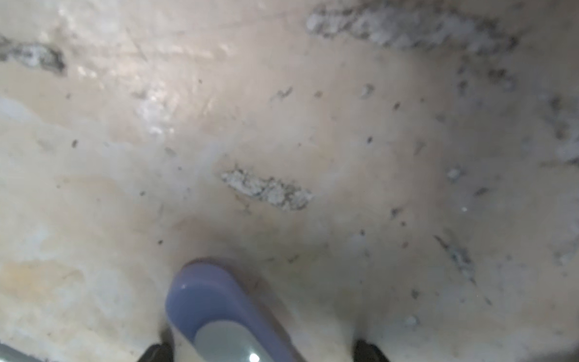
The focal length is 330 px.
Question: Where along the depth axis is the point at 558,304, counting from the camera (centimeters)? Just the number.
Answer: 9.8

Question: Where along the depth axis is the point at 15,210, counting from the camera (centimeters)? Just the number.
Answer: 6.9

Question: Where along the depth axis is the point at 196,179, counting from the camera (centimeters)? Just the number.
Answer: 7.0

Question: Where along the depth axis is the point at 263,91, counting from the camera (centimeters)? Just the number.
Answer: 6.4

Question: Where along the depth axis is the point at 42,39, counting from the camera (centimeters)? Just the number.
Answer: 5.4

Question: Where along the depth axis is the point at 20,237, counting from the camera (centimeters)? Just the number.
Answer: 7.2

